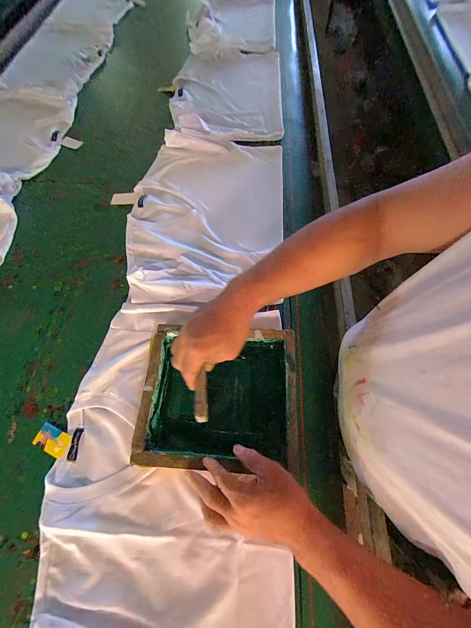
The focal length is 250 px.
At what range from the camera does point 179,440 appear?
0.432 metres

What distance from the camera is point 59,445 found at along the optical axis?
1.457ft

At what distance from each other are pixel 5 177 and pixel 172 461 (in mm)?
840

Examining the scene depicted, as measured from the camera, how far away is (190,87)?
891 mm

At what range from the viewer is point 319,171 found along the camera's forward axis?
72.8 centimetres

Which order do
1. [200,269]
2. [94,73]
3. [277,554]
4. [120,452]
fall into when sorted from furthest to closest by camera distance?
[94,73]
[200,269]
[120,452]
[277,554]

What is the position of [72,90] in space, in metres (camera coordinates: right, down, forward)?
(-0.561, -0.769, 0.877)

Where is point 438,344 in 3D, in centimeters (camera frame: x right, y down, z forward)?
(19.8, 3.0, 24.8)

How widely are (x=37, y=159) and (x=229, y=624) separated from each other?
1.133 metres

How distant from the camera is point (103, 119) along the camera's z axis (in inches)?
33.30

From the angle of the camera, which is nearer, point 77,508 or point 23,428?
point 77,508

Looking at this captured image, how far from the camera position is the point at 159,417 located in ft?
1.472

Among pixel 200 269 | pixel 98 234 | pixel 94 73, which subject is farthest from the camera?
pixel 94 73

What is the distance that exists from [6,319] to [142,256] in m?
0.322

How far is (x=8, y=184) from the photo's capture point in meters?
0.691

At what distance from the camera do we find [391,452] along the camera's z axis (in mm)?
280

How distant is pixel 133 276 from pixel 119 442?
32.2 cm

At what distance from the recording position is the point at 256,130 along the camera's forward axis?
30.44 inches

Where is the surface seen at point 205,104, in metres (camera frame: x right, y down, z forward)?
(-0.095, -0.667, 0.812)

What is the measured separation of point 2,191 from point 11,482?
0.706m

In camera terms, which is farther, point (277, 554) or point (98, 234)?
point (98, 234)

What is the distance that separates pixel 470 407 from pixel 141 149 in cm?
94.1
